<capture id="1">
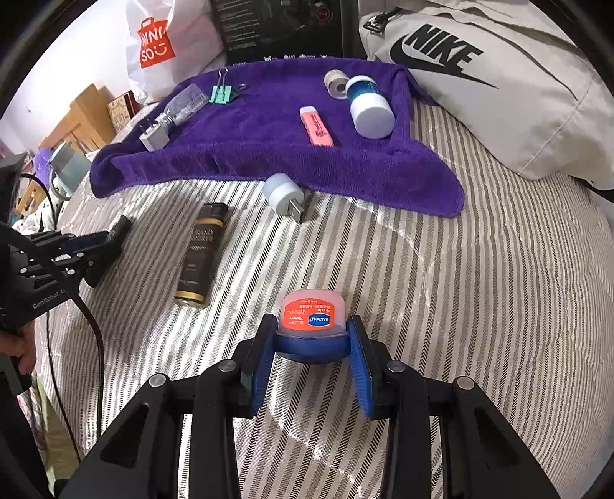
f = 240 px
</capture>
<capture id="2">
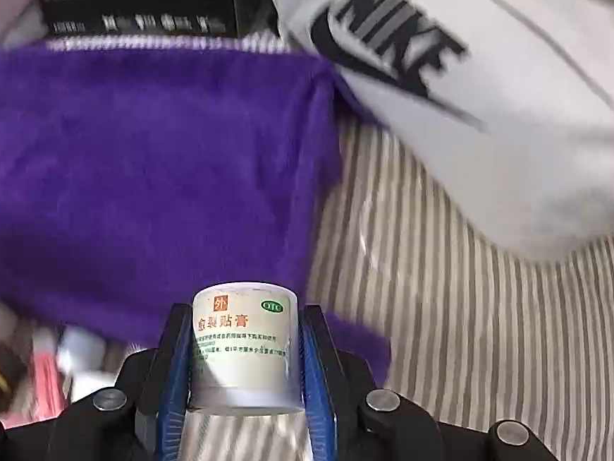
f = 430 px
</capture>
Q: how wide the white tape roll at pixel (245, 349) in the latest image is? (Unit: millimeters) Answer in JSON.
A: {"estimate_mm": 25}
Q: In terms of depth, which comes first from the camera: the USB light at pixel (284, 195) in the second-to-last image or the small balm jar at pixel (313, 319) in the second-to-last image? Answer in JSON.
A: {"estimate": "small balm jar"}
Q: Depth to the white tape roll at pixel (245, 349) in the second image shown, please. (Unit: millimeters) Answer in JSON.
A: {"estimate_mm": 96}
